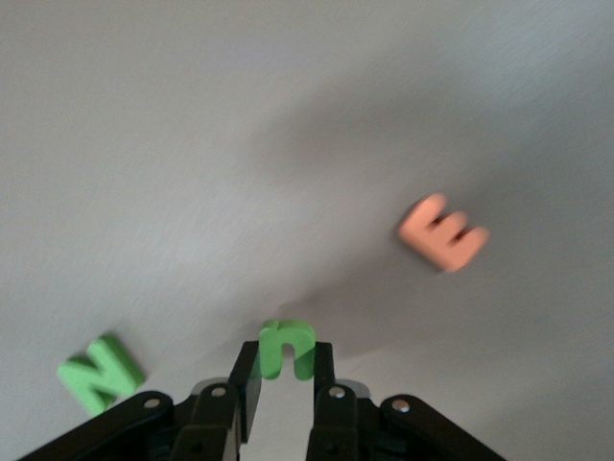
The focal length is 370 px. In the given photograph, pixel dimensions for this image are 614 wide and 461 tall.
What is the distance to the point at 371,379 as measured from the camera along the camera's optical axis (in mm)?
178

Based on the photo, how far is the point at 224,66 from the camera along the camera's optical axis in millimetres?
161

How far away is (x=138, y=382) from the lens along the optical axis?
18.0 centimetres

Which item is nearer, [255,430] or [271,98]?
[271,98]

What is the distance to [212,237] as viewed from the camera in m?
0.172

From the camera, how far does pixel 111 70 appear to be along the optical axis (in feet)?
0.536

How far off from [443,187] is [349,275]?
57 mm

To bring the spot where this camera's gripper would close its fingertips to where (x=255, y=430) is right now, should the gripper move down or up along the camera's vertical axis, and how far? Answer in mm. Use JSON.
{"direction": "down", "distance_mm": 36}

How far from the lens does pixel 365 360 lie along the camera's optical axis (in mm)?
177

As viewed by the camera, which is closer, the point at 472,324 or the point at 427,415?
the point at 427,415

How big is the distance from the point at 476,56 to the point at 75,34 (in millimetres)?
174

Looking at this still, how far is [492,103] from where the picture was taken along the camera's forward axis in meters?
0.157

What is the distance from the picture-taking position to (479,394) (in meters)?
0.176

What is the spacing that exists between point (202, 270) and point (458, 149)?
127 mm

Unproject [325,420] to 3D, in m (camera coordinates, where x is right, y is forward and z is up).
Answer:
(0.004, 0.105, -0.053)

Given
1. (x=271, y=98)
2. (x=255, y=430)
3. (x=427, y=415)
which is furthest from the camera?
(x=255, y=430)

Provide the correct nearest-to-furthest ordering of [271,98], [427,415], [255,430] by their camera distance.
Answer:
[427,415] < [271,98] < [255,430]

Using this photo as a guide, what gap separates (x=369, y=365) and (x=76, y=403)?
15.1cm

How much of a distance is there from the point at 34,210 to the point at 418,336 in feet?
0.627

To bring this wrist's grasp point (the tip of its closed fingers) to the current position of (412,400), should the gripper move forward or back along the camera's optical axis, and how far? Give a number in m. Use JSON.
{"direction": "back", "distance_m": 0.053}

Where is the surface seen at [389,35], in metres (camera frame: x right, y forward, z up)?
(0.033, 0.155, 0.084)

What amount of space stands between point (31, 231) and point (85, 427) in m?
0.115

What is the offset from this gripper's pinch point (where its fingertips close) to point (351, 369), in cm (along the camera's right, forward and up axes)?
(3.0, 1.3, -0.2)

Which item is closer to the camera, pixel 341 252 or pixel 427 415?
pixel 427 415

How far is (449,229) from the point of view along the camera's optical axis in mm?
158

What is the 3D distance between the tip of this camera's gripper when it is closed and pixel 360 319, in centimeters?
4.2

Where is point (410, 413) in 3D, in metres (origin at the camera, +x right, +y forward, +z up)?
(0.029, 0.106, -0.051)
